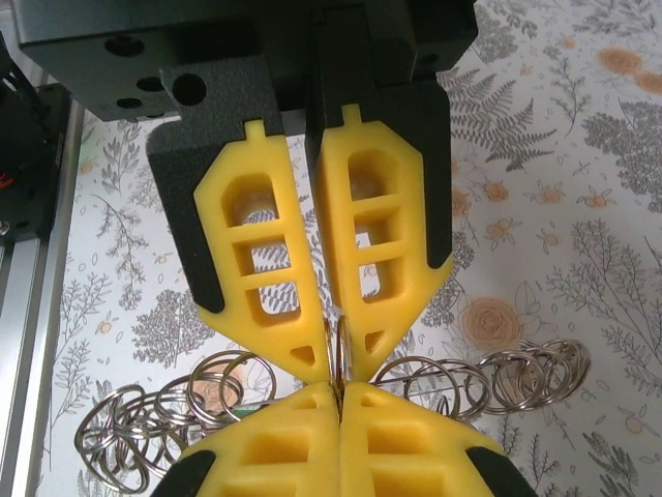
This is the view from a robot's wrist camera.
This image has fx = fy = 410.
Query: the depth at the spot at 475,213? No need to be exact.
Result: ~33 cm
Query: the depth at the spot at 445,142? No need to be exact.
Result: ~9 cm
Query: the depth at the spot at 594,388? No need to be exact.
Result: ~26 cm
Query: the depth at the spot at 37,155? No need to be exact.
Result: ~37 cm
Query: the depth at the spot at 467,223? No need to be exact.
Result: ~32 cm
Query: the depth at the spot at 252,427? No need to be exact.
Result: ~7 cm
